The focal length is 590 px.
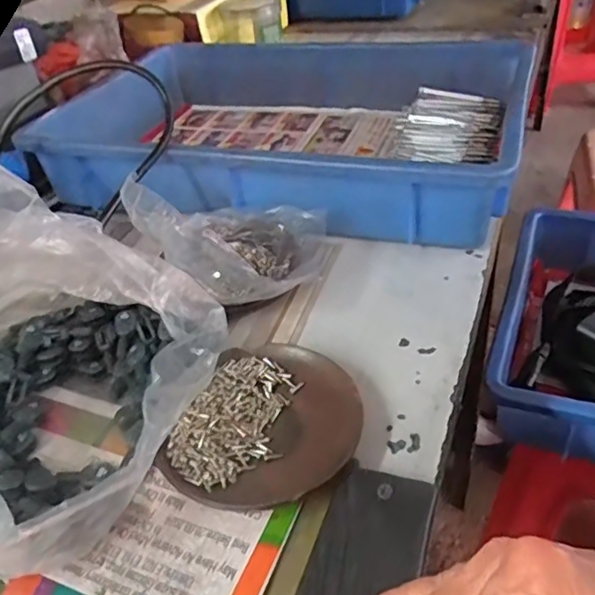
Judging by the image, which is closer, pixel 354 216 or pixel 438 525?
pixel 354 216

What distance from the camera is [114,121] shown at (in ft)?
2.072

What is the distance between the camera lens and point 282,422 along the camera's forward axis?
1.099ft

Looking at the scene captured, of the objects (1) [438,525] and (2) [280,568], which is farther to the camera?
(1) [438,525]

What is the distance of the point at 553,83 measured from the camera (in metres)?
2.262

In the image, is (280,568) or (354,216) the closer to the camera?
(280,568)

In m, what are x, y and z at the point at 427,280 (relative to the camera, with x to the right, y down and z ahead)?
(0.098, -0.013, 0.442)

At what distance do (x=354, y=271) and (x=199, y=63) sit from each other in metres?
0.410

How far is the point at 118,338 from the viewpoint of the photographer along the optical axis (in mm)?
393

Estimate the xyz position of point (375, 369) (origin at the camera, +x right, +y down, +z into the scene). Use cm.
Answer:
(4.9, 4.6, 37.2)

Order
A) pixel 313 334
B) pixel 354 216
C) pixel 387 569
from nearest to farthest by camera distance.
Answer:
1. pixel 387 569
2. pixel 313 334
3. pixel 354 216

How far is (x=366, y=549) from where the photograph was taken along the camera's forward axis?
271mm

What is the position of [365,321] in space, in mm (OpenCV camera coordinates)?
(48, 17, 415)

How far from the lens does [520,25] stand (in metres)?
0.956

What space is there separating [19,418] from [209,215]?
0.221 m

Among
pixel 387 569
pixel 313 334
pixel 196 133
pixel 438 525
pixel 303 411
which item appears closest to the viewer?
pixel 387 569

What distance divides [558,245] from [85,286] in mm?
524

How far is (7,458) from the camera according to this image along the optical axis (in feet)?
1.070

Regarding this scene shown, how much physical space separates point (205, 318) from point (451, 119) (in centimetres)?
36.2

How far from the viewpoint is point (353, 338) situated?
15.69 inches

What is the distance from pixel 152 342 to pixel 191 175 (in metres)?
0.170

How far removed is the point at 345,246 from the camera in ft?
1.584

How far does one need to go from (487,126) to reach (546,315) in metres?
0.198
